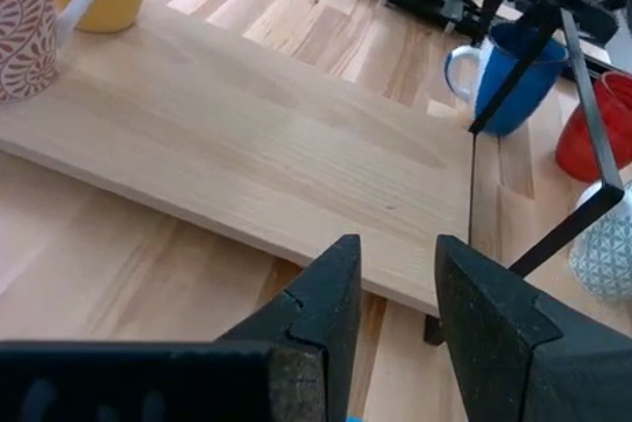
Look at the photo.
[request] Suppose the robot picks up the blue mug located at (507, 41), then the white handle located at (65, 21). Which way does its hand move between the picks, right or left?
[reply] left
[request] With +z pointing forward from the camera, does the white handle located at (65, 21) have the greater z coordinate compared with the blue mug located at (507, 41)?
[reply] no
[request] Towing the blue mug located at (507, 41) and the white handle located at (65, 21) away from the lens together, is the white handle located at (65, 21) the trailing one?
[reply] yes
[request] Where should a robot be, right or left of the white handle located at (65, 21), to pull it away from the side edge of the picture it's nearest?
[reply] right
